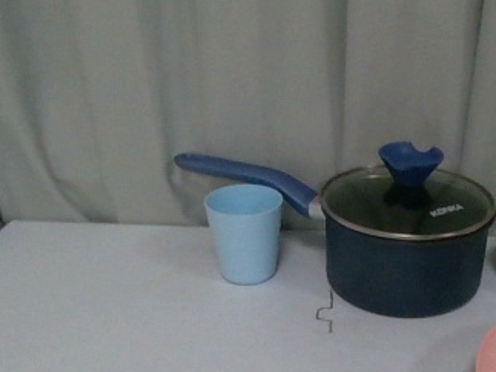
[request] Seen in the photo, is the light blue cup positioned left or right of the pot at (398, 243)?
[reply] Left.
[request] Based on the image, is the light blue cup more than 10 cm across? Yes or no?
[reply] No.
